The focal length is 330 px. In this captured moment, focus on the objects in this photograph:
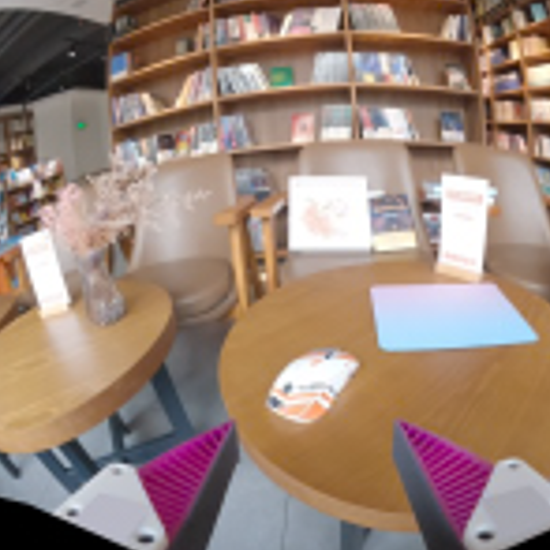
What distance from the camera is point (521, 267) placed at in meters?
0.843

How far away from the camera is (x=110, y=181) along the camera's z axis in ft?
1.664

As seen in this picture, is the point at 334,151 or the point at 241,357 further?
the point at 334,151

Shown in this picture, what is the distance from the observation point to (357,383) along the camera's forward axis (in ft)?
1.233

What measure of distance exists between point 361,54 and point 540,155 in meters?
2.092

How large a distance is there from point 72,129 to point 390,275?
6.761m

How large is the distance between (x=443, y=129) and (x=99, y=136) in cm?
610.2

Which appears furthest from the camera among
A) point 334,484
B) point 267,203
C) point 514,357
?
point 267,203

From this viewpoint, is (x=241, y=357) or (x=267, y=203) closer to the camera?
(x=241, y=357)

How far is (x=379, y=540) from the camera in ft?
1.746

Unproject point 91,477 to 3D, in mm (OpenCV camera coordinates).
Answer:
(-367, 364, 453)

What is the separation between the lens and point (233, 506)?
2.242 feet

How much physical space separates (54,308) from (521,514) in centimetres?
91.5

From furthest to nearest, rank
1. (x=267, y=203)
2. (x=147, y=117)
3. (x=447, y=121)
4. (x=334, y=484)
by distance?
(x=147, y=117) → (x=447, y=121) → (x=267, y=203) → (x=334, y=484)

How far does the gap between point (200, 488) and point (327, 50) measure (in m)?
2.440

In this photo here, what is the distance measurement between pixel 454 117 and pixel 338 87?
816 mm

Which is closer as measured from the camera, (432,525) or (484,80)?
(432,525)

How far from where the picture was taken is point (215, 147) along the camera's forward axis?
2.075 m

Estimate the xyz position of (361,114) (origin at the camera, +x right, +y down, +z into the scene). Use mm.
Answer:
(502, -1017, 1823)

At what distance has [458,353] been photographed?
1.289 feet

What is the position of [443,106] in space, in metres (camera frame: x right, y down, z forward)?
(1.148, -1.247, 1.896)

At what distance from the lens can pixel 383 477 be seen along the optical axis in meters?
0.248

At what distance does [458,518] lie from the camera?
6.2 centimetres
